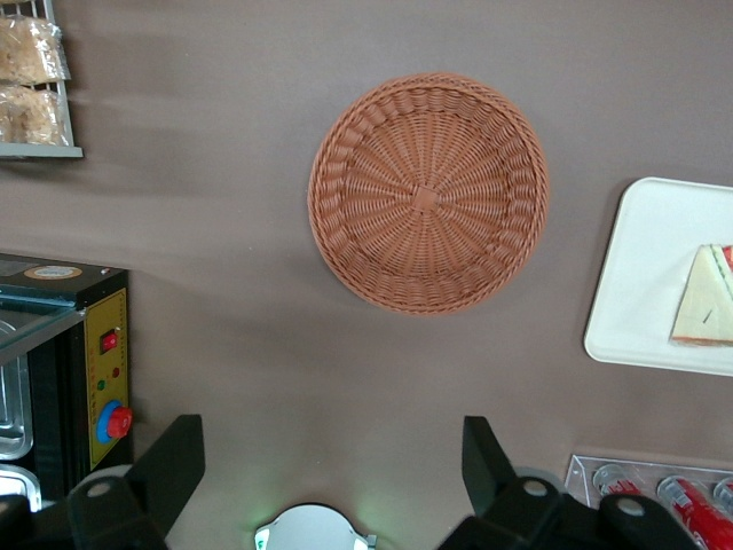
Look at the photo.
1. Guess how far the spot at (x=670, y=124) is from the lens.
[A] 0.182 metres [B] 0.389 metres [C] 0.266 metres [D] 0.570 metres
[D]
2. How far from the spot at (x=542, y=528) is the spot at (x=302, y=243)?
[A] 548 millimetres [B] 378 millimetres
[A]
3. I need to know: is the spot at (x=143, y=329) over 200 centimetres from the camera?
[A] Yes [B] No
[B]
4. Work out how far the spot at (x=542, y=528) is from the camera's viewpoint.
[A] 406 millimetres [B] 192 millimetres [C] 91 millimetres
[C]
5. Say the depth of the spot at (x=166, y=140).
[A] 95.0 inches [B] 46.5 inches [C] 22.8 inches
[C]
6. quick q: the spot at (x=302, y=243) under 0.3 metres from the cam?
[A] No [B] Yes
[A]
